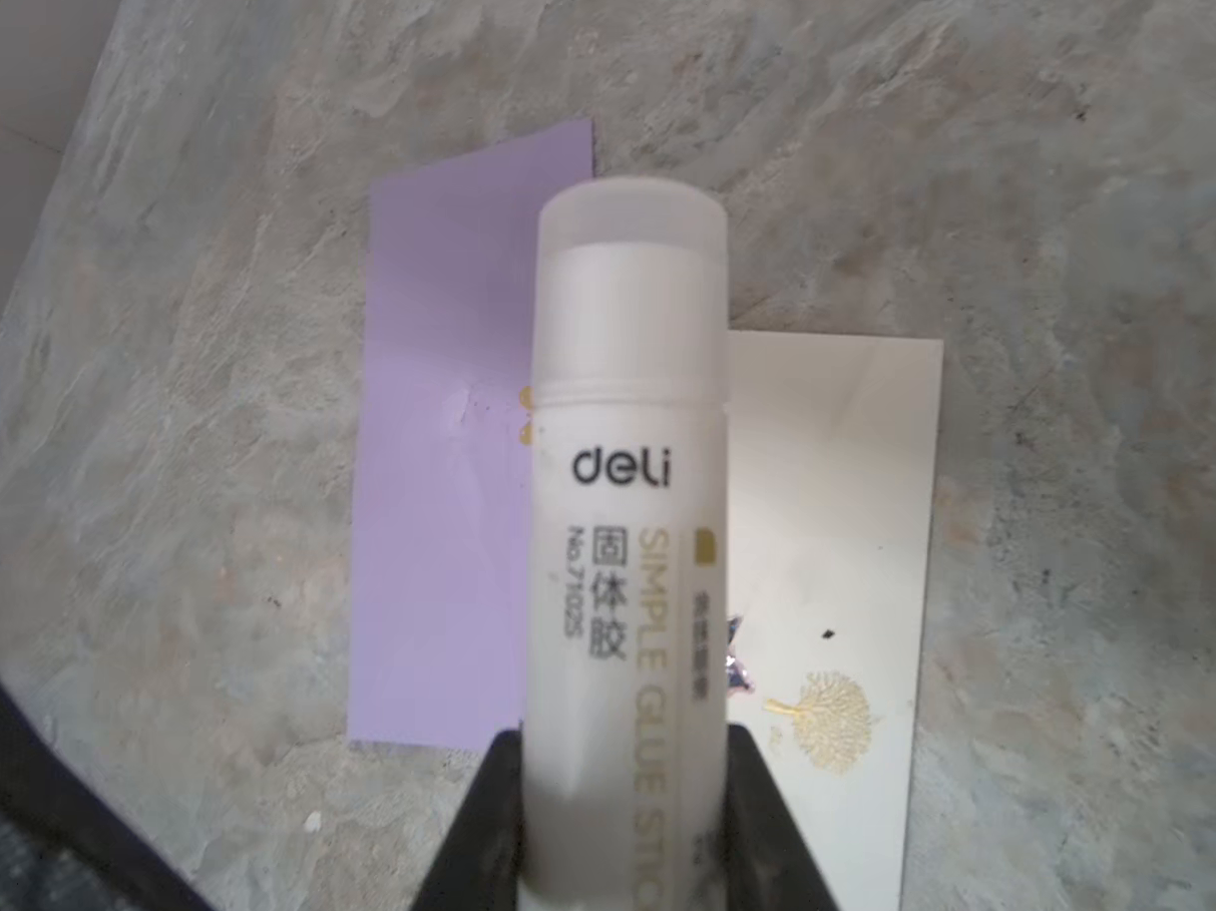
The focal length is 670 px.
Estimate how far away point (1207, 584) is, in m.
0.160
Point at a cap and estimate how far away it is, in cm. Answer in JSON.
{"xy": [629, 323], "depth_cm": 7.8}
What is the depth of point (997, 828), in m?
0.169
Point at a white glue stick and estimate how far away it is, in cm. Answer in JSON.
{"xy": [622, 874], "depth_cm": 7.0}
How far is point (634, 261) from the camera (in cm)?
7.9
